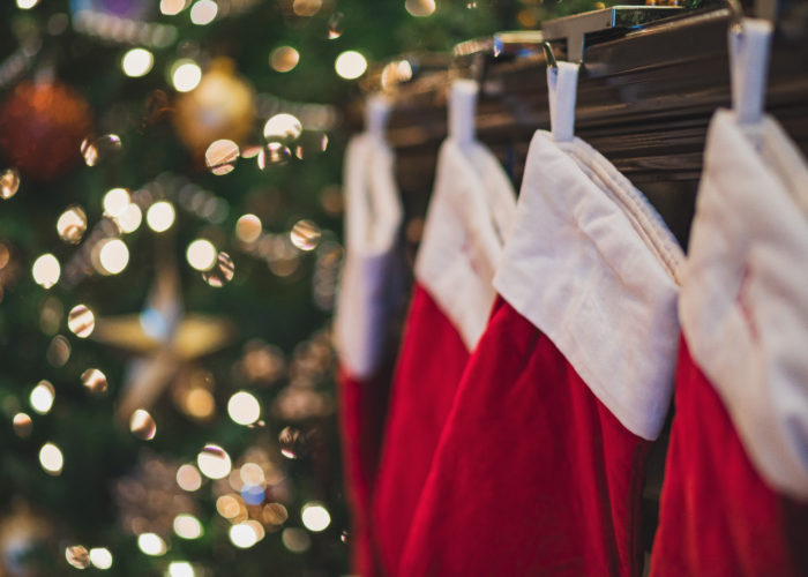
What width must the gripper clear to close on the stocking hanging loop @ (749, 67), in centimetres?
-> 1.7 cm.
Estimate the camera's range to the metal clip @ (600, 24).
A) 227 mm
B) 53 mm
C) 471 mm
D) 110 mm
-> C
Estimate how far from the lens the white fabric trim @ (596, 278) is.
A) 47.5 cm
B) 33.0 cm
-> A
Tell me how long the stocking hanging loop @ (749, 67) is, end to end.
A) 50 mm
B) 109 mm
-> A
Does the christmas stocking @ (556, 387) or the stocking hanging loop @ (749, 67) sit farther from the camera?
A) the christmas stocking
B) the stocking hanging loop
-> A
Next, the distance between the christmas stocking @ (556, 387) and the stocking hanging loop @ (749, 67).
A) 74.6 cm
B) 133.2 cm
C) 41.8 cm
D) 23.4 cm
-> D
